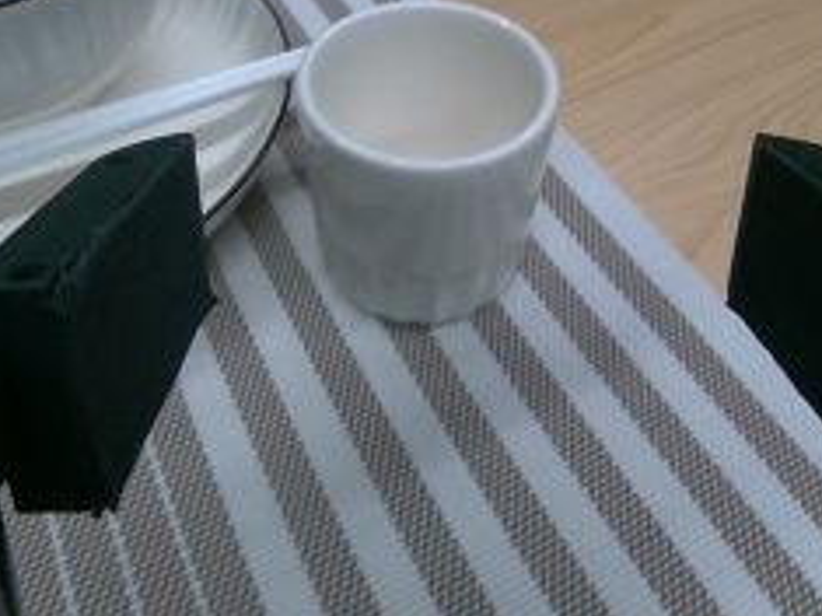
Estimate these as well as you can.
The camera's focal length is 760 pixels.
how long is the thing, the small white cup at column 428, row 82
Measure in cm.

8.9

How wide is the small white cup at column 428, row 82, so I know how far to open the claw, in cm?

5.6

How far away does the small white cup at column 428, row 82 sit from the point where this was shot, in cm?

22.1

